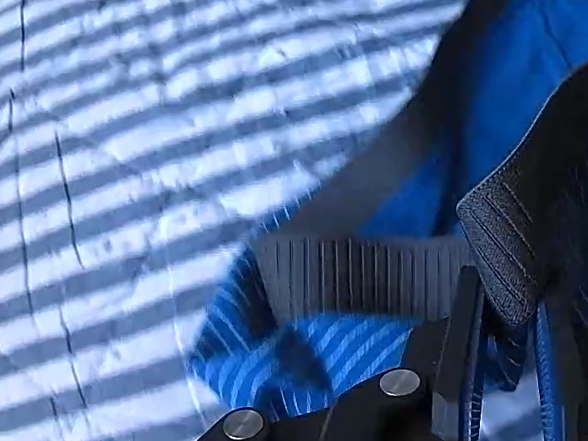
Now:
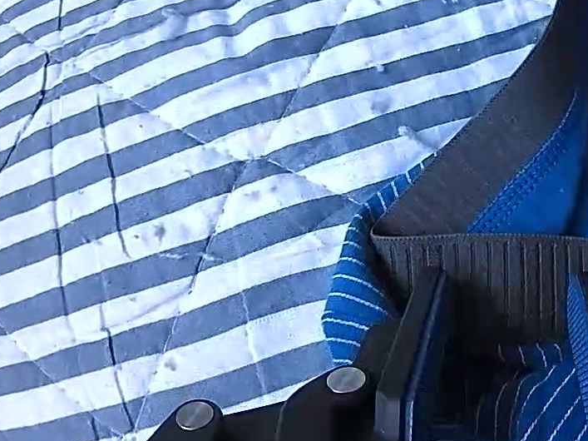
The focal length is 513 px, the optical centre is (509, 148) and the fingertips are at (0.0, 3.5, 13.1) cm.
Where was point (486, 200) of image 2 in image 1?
[361, 219]
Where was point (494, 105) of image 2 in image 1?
[373, 142]
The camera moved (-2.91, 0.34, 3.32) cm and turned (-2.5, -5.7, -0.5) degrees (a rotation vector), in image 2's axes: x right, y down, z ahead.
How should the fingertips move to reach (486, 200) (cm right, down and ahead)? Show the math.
In image 1: (361, 219)
Lens distortion: too large to triangulate
Estimated depth ≈ 14.6 cm
Right of the camera = (x - centre x) * depth / focal length = (486 - 509) * 14.6 / 513 = -0.7 cm
Down from the camera = (y - centre y) * depth / focal length = (200 - 148) * 14.6 / 513 = 1.5 cm
From the fingertips = (right, down, depth) - fingertips = (-0.7, 1.5, 14.6) - (0.0, 3.5, 13.1) = (-0.7, -2.0, 1.5) cm
Is that point where the fingertips would close? no
